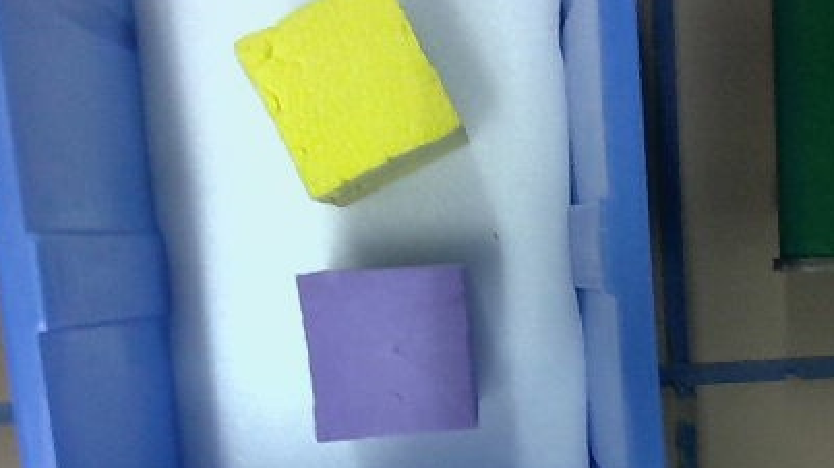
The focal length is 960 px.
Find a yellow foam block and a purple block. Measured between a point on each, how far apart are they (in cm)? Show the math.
Yellow foam block: pixel (342, 75), depth ≈ 33.4 cm
Purple block: pixel (388, 330), depth ≈ 34.3 cm
Gap in the image plane ≈ 9.0 cm
Depth gap = 34.3 - 33.4 = 0.9 cm
Distance = sqrt(gap in the image plane^2 + depth gap^2) = sqrt(9.0^2 + 0.9^2) = 9.0 cm
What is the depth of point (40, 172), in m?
0.306
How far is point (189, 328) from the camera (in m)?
0.398
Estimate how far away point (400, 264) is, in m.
0.400
